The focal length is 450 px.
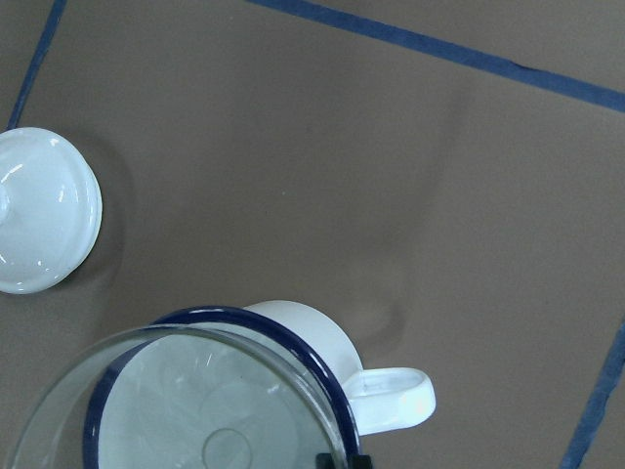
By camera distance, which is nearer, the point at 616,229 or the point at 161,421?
the point at 161,421

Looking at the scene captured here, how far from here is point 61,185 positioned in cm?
29.5

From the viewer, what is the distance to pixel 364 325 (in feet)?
0.871

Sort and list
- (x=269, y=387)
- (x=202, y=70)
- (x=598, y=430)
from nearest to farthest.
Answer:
(x=269, y=387), (x=598, y=430), (x=202, y=70)

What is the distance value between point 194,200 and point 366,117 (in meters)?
0.120

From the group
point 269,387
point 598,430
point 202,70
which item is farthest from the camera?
point 202,70

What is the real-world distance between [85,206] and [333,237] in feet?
0.538

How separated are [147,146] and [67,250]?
0.283ft

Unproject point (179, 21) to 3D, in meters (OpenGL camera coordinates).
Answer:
(-0.088, 0.142, -0.298)

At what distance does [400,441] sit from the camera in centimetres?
25.9

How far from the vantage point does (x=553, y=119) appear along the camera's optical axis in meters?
0.249

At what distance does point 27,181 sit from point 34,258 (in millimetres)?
51

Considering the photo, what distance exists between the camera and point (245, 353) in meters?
0.183

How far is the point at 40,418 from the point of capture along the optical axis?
0.190m

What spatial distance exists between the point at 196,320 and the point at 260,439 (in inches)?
2.23

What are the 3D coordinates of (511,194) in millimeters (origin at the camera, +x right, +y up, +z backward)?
(110, 23, -252)

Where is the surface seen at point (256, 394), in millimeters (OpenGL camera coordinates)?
(-23, -66, -189)

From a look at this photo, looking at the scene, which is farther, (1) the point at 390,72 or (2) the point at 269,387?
(1) the point at 390,72

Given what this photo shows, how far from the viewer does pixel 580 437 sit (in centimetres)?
24.0

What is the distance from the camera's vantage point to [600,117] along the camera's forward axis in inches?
9.62

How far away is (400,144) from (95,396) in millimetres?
205

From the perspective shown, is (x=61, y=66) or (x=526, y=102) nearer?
(x=526, y=102)

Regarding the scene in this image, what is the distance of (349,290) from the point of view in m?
0.268
